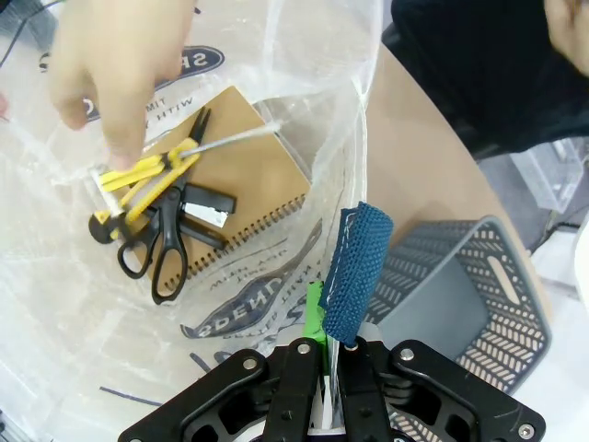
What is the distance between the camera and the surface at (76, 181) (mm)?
310 millimetres
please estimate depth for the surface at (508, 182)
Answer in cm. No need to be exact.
132 centimetres
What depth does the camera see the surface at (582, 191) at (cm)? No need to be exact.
131 centimetres
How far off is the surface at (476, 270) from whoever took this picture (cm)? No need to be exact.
39 centimetres
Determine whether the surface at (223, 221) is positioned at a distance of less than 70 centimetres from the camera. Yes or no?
Yes
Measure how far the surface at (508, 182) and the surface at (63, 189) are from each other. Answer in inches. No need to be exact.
64 inches
